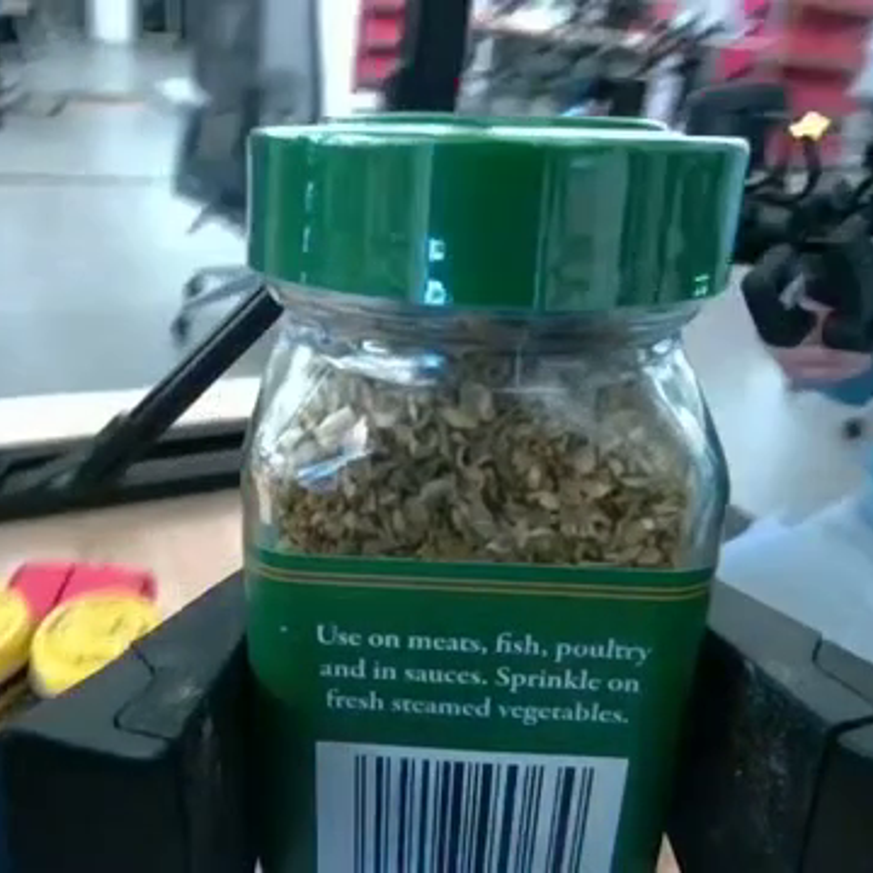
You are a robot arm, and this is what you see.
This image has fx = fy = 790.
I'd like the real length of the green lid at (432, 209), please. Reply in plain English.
About 0.042 m.

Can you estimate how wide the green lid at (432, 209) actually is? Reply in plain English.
0.014 m or so.

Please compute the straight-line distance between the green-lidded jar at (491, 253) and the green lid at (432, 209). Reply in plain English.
Close to 0.006 m.

